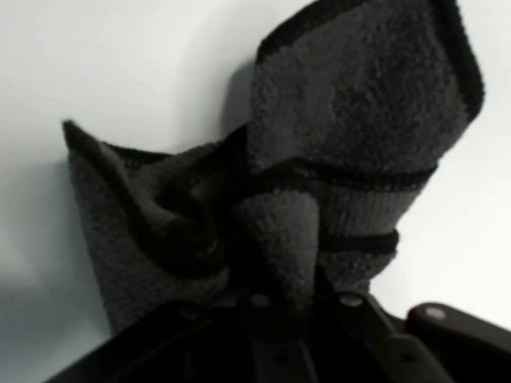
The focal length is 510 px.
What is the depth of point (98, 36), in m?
0.166
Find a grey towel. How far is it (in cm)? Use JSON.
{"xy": [304, 185], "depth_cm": 14.7}
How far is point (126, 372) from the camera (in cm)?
9.9
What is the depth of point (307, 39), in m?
0.135
